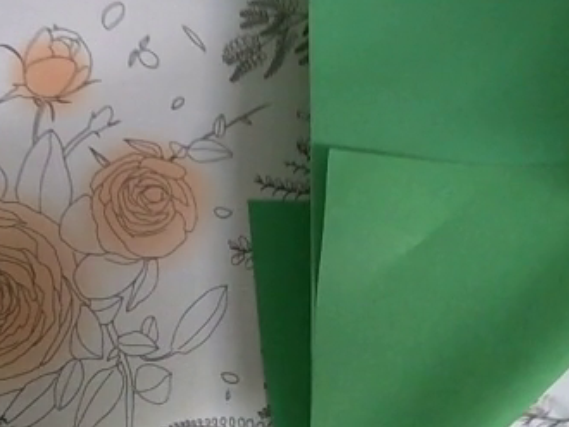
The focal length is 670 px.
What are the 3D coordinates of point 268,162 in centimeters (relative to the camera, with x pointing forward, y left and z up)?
(17.8, 0.5, 1.3)

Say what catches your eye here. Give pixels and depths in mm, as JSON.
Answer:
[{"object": "green paper", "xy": [454, 327], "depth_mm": 151}]

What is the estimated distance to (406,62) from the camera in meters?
0.161

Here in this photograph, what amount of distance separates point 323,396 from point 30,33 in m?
0.108

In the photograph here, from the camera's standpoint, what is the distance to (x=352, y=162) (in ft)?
0.501

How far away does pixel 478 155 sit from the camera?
16.0 centimetres

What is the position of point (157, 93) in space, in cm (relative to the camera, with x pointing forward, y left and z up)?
(16.7, 3.2, 3.0)

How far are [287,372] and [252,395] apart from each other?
0.010 meters

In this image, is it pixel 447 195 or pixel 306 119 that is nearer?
pixel 447 195

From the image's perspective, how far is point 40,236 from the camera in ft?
0.478

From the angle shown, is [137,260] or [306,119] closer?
[137,260]

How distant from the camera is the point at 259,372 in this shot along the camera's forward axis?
0.164 metres

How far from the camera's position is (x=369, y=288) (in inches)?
5.90

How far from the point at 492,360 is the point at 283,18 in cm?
10.5

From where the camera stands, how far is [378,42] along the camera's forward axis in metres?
0.160

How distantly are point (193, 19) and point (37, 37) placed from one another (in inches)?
1.66

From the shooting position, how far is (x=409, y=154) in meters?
0.156
